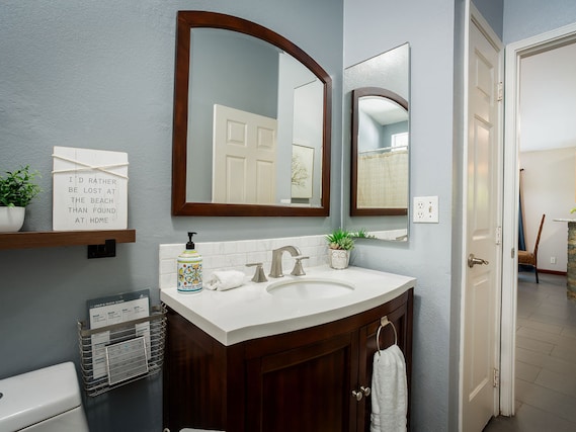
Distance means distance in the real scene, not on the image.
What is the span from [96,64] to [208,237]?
72 centimetres

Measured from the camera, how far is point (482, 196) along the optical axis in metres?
1.51

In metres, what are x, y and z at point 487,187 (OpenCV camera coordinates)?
(1.10, -0.16, 1.57)

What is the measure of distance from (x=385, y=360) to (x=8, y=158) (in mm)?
1374

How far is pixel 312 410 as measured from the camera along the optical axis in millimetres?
877

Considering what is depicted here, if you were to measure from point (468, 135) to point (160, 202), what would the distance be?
1.38 metres

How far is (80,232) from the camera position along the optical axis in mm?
904

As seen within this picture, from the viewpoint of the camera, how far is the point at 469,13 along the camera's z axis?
1.30 metres

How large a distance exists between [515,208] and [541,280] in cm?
489

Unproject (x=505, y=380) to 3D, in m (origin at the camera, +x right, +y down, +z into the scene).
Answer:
(1.29, 0.98, 1.68)

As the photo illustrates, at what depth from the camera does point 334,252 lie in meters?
1.57

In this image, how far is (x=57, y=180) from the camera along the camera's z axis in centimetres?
95

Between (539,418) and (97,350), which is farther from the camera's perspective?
(539,418)

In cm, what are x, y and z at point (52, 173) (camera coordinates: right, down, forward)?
(-74, -13, 96)

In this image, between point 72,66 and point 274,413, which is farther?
point 72,66

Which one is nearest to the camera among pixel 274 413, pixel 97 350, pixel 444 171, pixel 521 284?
pixel 274 413

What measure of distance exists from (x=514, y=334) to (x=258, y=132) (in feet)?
6.12

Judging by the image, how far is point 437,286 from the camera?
4.27 feet

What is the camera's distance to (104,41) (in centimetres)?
104

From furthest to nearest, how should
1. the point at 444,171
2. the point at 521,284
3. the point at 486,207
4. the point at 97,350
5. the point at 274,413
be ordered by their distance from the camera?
the point at 521,284
the point at 486,207
the point at 444,171
the point at 97,350
the point at 274,413

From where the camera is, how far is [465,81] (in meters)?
1.31

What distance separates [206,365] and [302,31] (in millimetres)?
1636

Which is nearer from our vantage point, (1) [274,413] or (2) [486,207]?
(1) [274,413]
